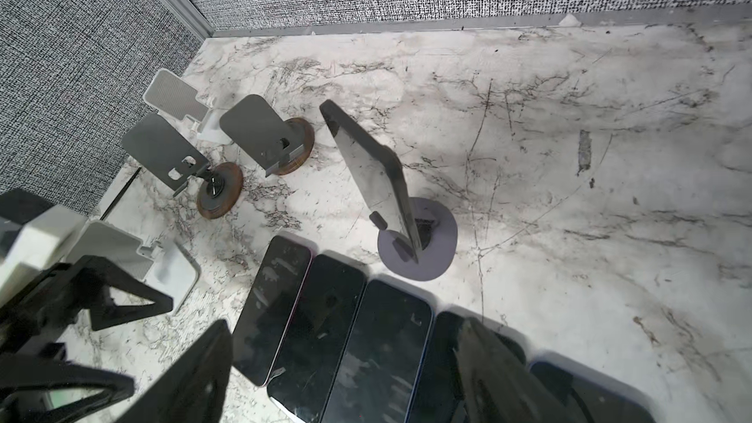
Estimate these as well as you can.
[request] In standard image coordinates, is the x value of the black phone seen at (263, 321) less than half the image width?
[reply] yes
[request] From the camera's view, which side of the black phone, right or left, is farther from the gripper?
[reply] left
